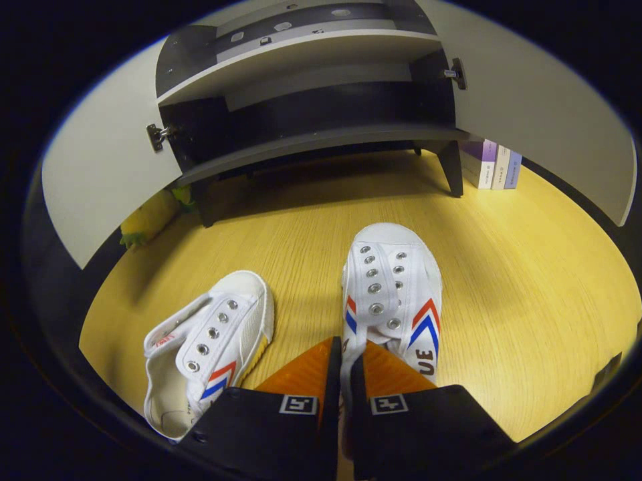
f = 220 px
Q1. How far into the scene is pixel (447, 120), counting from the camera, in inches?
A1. 9.8 inches

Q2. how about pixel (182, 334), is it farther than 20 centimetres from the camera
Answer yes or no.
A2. no

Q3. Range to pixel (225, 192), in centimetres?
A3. 56.4 centimetres

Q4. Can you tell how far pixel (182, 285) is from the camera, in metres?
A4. 0.283 metres

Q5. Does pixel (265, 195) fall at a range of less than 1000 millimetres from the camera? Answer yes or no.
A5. yes

